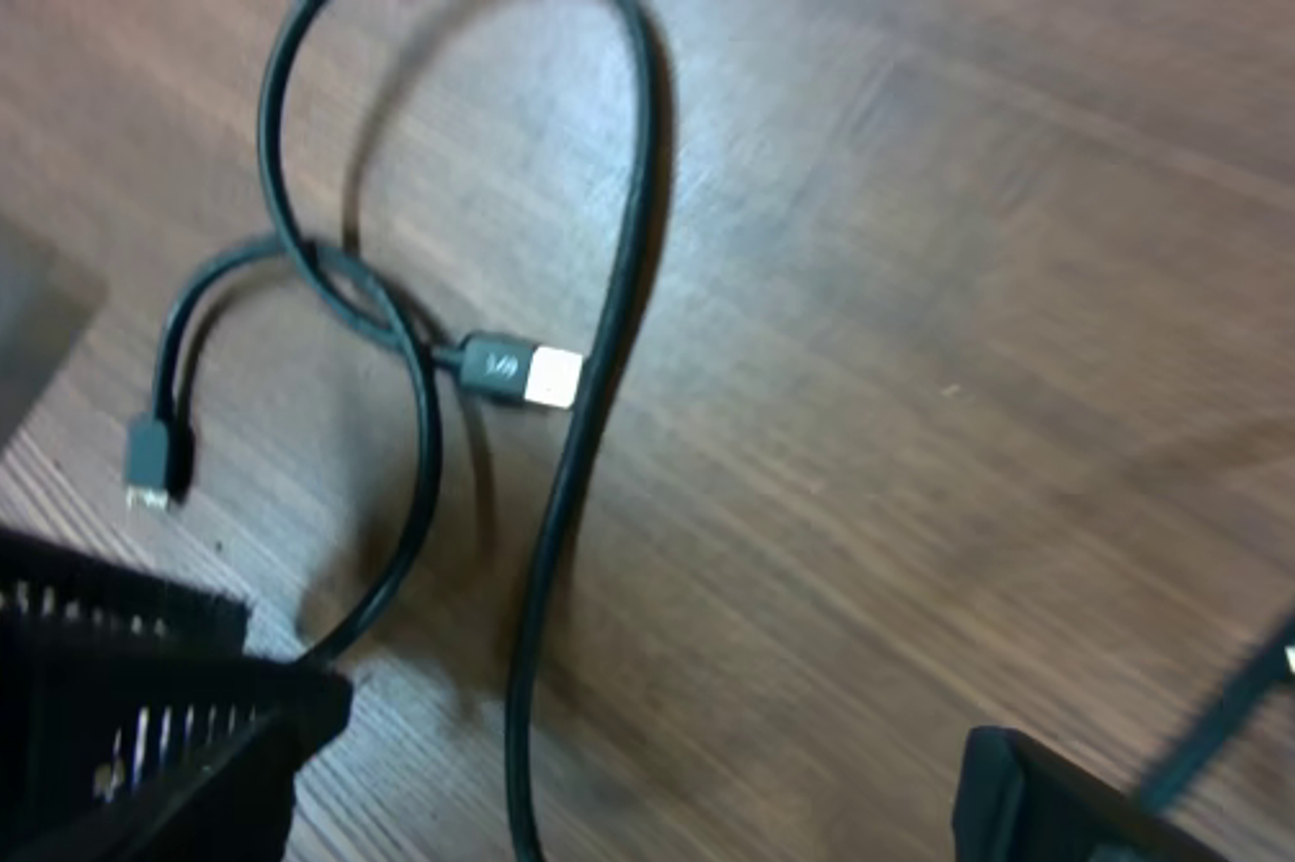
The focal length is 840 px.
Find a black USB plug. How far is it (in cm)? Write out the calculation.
Location: (518, 371)
Endpoints: (461, 358), (577, 385)
Span in pixels = √((577 - 461)² + (385 - 358)²) = 119 px
Physical span ≈ 3.0 cm
Distance = focal length · physical span / span in pixels = 840 · 3.0 / 119 = 21.2 cm
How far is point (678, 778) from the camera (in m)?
0.190
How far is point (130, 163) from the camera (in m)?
0.260
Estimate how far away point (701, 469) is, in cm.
18.8
